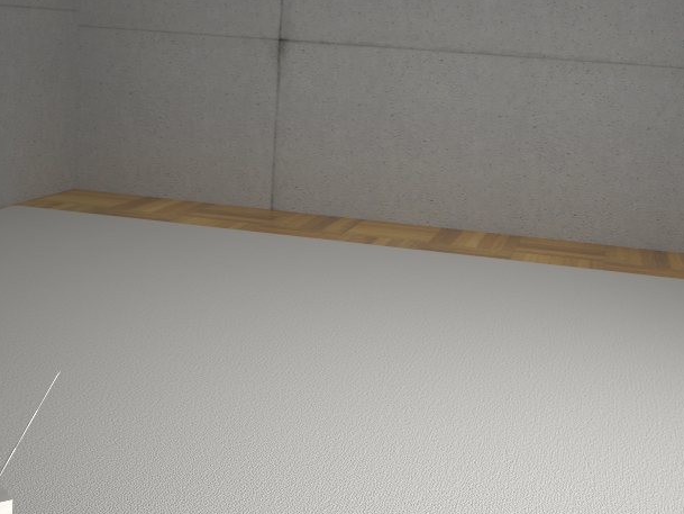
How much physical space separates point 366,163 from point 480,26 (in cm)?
111

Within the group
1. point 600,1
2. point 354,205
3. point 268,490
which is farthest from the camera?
point 354,205

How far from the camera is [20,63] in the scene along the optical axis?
19.7ft

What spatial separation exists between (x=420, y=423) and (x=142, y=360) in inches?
40.8

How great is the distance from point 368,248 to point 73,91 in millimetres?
2467

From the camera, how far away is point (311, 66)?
6.19 metres

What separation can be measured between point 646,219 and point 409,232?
1.42 meters

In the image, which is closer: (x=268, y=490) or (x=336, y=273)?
(x=268, y=490)

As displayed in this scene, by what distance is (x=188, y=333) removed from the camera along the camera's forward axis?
12.6 ft

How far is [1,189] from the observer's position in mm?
6007

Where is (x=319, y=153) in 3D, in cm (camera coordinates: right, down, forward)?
(-14, -66, 629)

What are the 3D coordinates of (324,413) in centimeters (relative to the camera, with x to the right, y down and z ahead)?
(-5, 48, 312)

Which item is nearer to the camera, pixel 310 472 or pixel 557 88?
pixel 310 472

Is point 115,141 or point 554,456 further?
point 115,141

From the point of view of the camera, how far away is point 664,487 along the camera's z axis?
2.71 metres

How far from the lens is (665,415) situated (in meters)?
3.23

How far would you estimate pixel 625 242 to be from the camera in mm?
5888

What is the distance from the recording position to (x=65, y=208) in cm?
610

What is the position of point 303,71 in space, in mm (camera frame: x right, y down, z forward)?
(-241, -1168, 6207)

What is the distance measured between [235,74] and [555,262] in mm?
2399

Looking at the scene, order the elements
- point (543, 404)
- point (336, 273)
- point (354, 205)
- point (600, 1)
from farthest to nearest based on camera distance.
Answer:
point (354, 205) → point (600, 1) → point (336, 273) → point (543, 404)

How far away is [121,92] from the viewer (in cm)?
656

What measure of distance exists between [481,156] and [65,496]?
13.1ft
